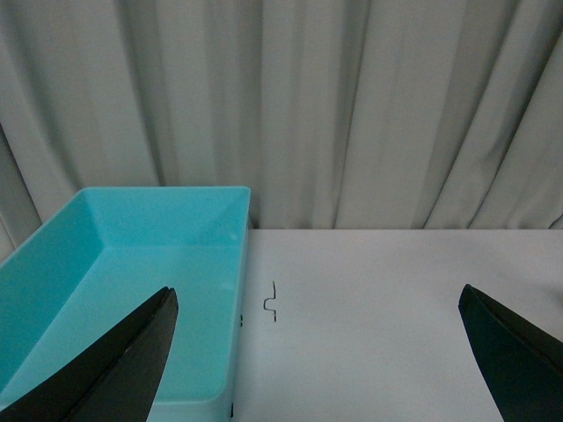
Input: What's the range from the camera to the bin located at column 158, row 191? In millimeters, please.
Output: 502 mm
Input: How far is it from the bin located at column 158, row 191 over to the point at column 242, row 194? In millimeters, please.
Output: 120 mm
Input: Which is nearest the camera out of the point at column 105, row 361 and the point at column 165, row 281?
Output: the point at column 105, row 361
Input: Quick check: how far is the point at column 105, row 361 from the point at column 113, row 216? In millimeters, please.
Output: 502 mm
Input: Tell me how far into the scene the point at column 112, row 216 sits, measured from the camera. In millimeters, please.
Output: 521 mm
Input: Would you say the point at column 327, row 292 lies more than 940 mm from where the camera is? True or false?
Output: false
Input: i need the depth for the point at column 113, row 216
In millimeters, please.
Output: 522 mm
